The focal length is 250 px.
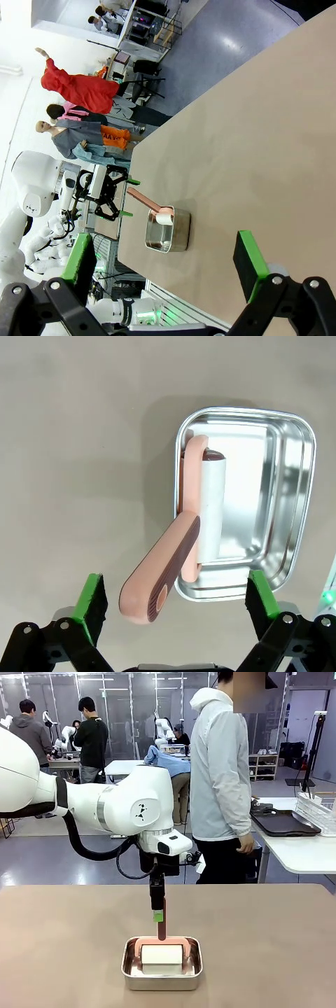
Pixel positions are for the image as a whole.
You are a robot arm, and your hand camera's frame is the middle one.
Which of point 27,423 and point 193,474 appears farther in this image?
point 27,423

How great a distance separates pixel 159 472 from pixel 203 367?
0.372 ft

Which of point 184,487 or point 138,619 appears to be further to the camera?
point 184,487

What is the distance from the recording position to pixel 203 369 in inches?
8.67

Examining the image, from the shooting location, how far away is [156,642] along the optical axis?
1.103 feet

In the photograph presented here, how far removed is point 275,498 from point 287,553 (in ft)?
0.203

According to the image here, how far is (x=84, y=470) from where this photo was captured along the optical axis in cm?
24.6

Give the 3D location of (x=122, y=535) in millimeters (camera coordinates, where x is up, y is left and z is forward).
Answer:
(-34, 50, 273)

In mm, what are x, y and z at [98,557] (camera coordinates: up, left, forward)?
(-61, 79, 280)

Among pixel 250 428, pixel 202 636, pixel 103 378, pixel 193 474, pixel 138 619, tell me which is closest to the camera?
pixel 138 619

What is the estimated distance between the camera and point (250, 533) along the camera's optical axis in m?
0.283

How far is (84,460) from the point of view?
242 mm

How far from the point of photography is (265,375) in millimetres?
225

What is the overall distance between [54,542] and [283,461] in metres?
0.267

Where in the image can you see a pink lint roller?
(194,546)

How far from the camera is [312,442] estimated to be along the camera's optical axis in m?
0.193

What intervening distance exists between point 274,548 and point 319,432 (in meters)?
0.145

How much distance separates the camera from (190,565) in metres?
0.230
